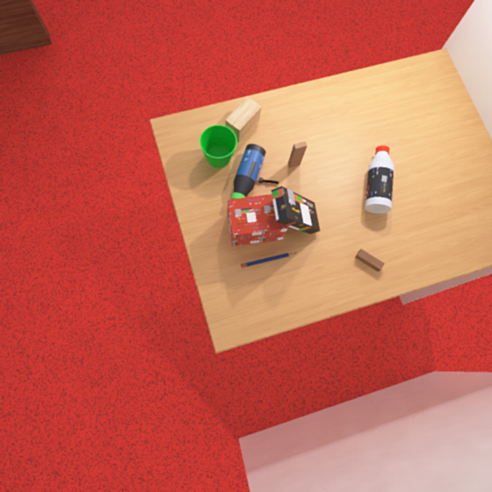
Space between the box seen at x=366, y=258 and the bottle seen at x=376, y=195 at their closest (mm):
92 mm
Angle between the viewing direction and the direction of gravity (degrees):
16°
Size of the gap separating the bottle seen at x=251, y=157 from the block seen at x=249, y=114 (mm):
27 mm
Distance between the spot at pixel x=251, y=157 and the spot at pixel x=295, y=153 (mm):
94 mm
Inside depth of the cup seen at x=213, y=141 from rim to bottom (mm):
67 mm
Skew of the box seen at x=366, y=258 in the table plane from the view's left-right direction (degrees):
33°
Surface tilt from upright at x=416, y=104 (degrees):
90°
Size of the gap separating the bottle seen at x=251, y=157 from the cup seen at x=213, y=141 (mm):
21 mm
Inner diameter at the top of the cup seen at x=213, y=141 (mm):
74 mm
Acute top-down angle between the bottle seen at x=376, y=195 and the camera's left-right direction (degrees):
81°
